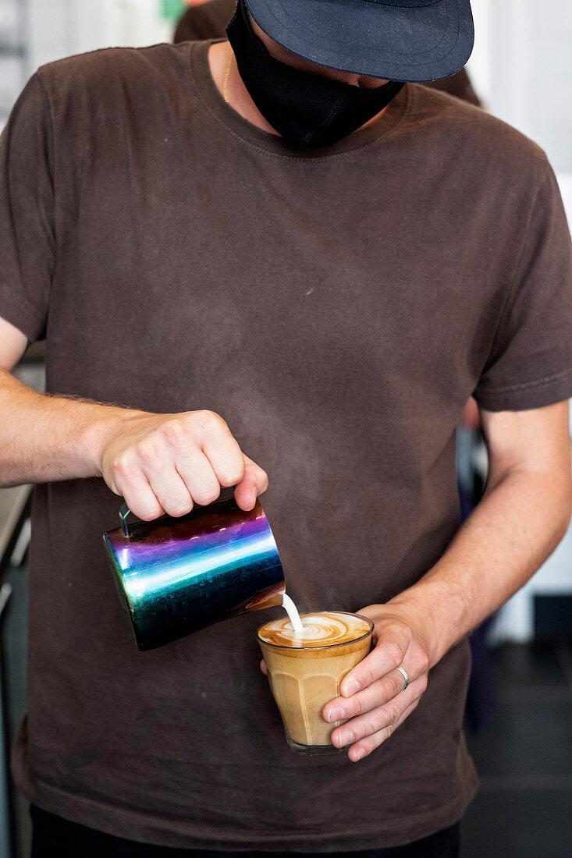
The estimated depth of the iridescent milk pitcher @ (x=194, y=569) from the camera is 88.9 cm.
